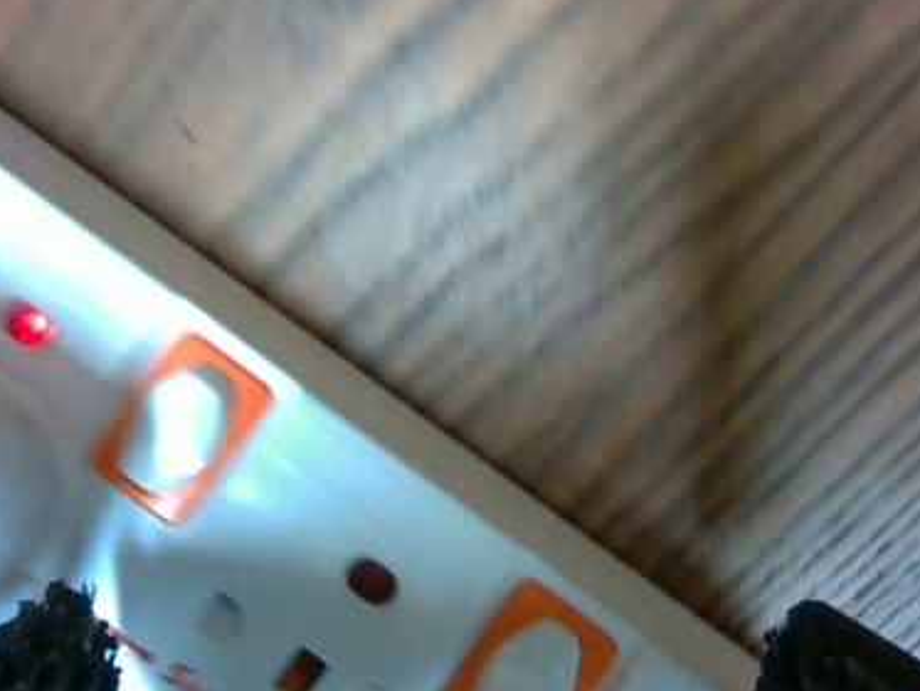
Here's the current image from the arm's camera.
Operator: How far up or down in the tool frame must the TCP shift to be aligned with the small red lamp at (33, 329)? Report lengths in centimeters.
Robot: up 3.1
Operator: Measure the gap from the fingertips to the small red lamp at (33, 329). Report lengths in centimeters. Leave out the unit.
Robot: 6.6
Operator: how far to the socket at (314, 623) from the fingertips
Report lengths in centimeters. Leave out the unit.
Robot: 1.9
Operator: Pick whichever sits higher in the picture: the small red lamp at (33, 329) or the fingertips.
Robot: the small red lamp at (33, 329)
